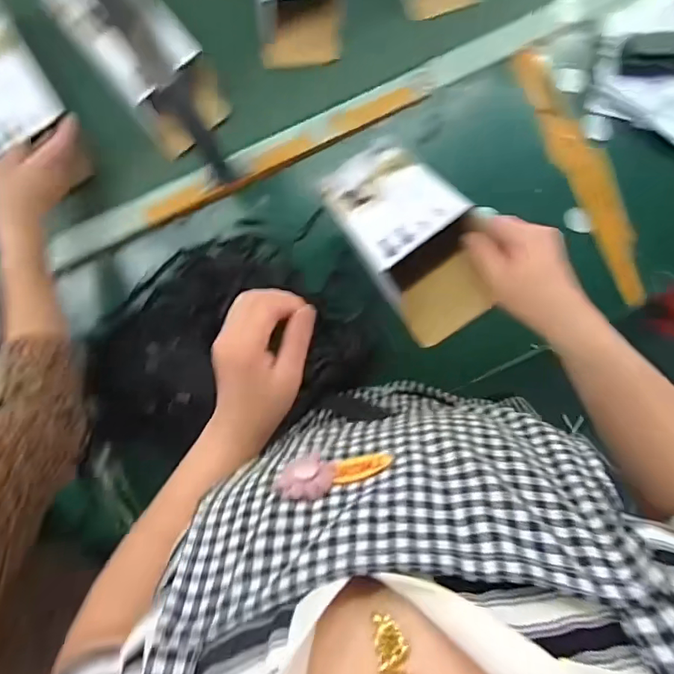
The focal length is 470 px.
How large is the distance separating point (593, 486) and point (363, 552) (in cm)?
13.0

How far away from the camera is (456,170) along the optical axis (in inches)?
28.59

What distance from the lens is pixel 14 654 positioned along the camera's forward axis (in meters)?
0.631

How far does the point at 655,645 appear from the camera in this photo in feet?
0.568

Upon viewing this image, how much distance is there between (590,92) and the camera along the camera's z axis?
68.9cm

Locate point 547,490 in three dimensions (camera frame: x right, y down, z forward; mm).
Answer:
(110, 80, 244)

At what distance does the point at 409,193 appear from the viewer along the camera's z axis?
0.465 meters

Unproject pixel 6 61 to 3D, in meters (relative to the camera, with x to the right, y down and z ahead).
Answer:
(-0.437, -0.365, 0.620)

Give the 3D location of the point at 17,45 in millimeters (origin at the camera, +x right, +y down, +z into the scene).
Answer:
(-428, -390, 627)

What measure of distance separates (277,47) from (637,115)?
523 millimetres

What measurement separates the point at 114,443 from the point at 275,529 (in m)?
0.517

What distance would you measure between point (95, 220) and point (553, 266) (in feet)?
2.014

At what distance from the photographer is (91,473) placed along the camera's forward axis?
26.79 inches

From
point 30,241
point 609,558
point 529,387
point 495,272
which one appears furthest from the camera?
point 529,387

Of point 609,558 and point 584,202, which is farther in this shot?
point 584,202

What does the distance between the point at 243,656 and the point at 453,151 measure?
698mm

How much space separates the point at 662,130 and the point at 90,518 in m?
1.000

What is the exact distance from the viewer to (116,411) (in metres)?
0.673

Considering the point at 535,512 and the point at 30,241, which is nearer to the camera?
the point at 535,512

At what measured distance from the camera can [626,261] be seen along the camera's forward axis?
676 mm

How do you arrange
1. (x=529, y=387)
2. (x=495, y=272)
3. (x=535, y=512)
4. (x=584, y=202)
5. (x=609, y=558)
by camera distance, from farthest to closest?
(x=529, y=387) → (x=584, y=202) → (x=495, y=272) → (x=535, y=512) → (x=609, y=558)

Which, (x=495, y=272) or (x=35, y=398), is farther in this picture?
(x=35, y=398)

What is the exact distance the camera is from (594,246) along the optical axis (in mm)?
686
